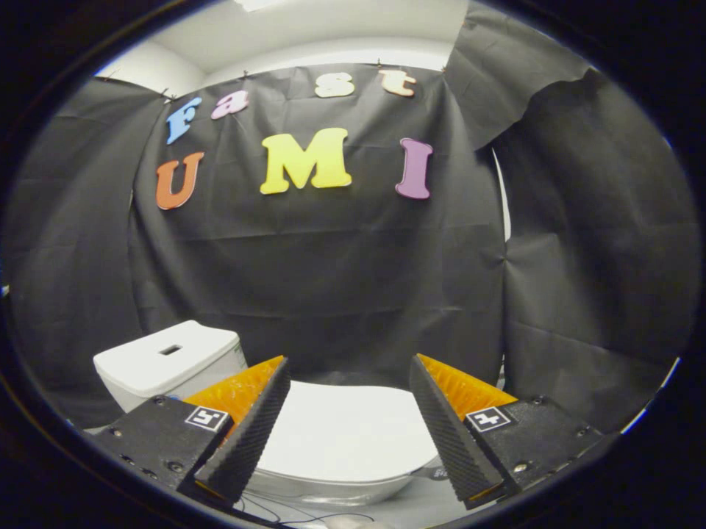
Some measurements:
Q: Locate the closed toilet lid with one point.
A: (x=348, y=433)
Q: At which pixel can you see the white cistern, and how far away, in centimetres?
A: (x=171, y=360), 31.5 centimeters
